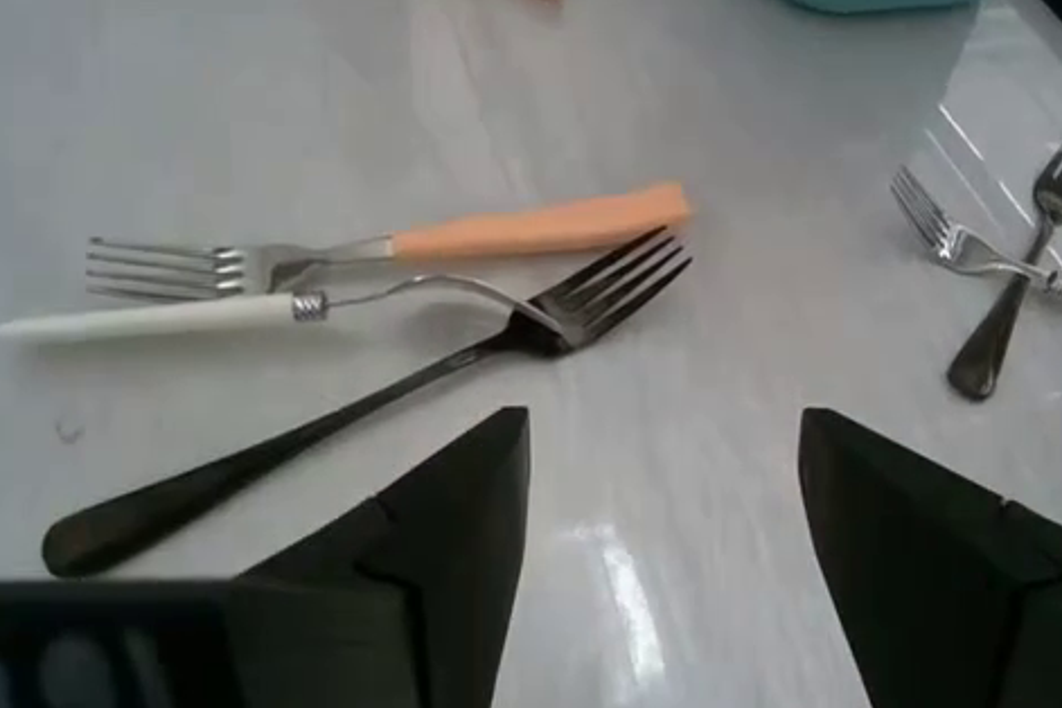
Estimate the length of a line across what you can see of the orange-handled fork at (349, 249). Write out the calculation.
Actual size ≈ 20.3 cm
Opposite edges: (86, 275), (686, 218)
Size in pixels = √((686 − 86)² + (275 − 218)²) = 603 px
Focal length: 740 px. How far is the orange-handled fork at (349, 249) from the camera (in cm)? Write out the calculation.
Distance = focal length × actual size / size in pixels = 740 × 20.3 / 603 = 24.9 cm
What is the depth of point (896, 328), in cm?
28.2
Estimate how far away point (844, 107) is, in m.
0.347
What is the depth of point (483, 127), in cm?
30.2
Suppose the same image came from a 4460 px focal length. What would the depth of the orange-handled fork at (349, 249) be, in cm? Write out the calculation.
Distance = focal length × actual size / size in pixels = 4460 × 20.3 / 603 = 150.1 cm
